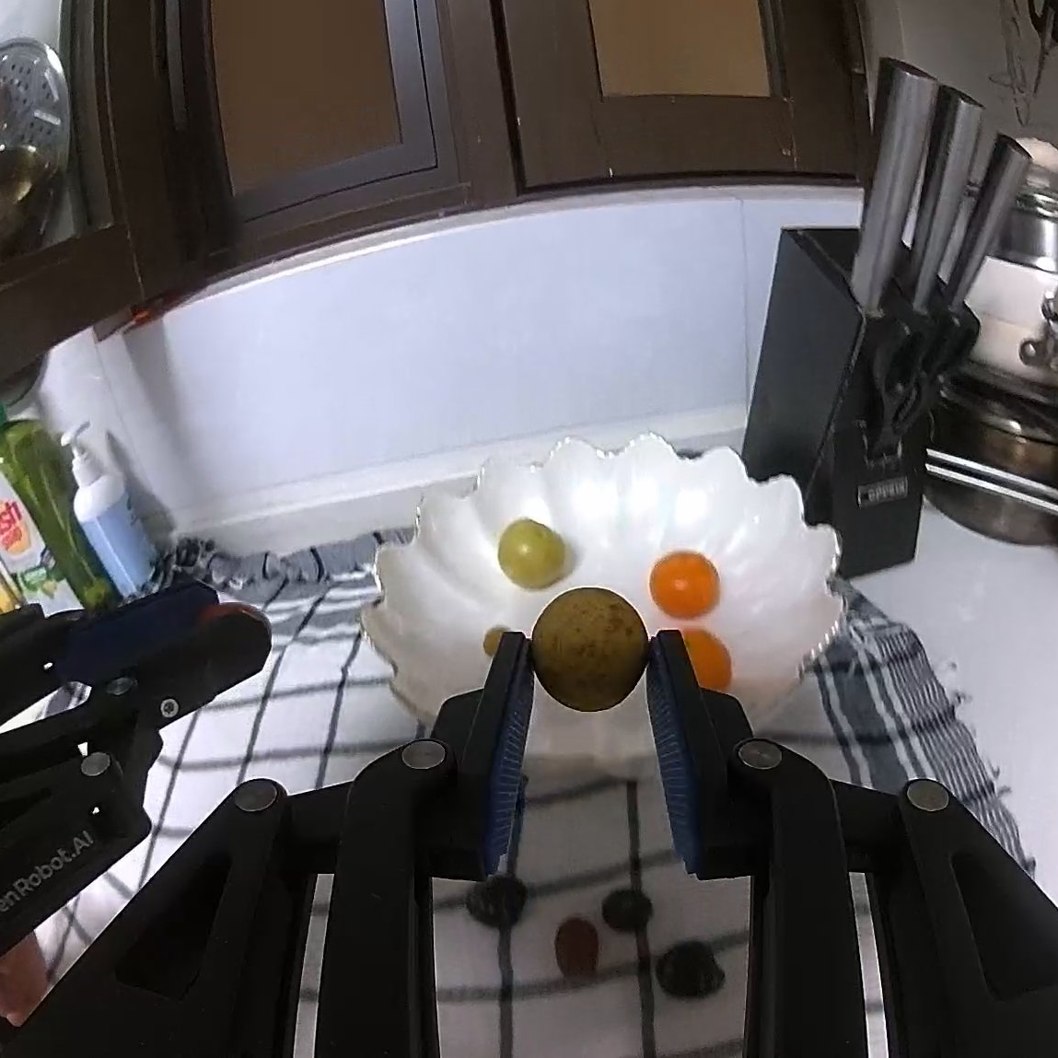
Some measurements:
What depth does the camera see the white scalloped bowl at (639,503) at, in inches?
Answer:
17.0 in
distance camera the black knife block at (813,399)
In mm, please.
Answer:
334 mm
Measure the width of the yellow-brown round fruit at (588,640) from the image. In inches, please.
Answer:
0.9 in
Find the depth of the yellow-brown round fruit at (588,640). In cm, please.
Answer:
11.4 cm
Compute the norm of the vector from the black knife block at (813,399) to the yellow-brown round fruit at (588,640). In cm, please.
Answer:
27.6 cm
